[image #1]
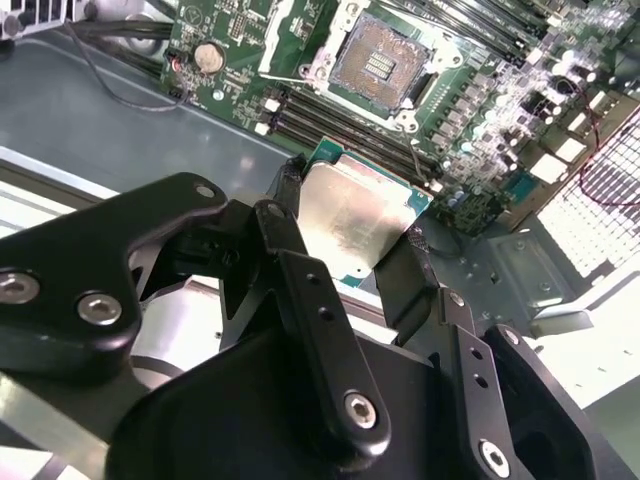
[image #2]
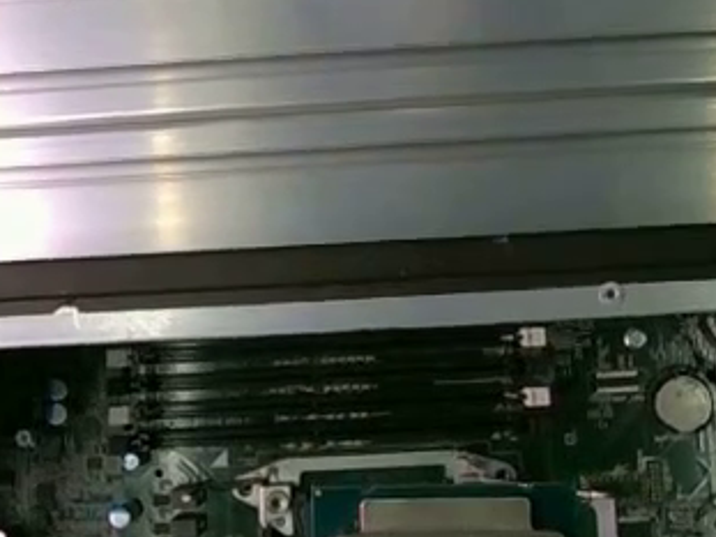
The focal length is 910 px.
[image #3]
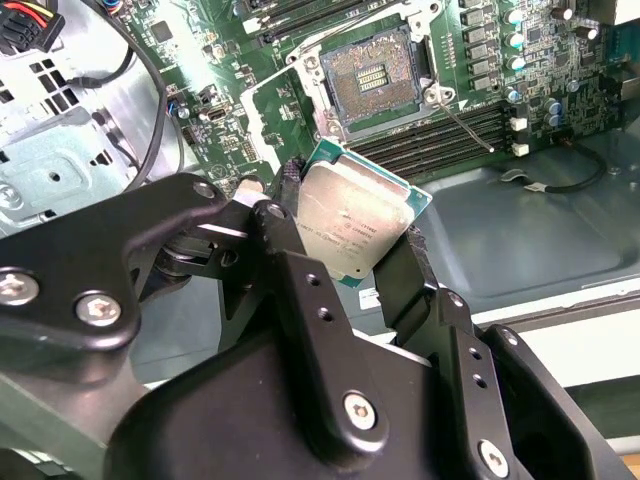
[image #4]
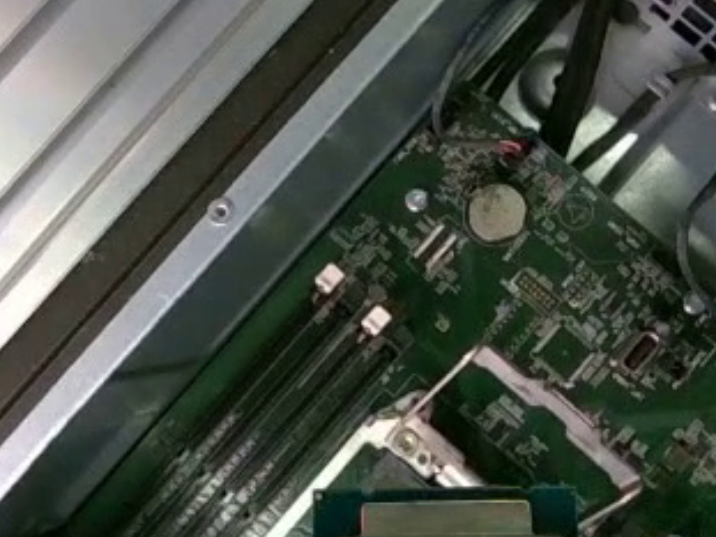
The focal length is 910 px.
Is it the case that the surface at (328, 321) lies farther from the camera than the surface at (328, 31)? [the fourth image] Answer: Yep.
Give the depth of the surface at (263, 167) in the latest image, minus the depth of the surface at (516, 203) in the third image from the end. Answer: -0.201 metres.
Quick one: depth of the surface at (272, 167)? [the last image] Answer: 0.169 metres.
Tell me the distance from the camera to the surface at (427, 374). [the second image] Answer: 0.336 metres.
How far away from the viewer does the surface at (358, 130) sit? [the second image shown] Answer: 0.376 metres.
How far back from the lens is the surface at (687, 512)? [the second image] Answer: 0.331 metres.
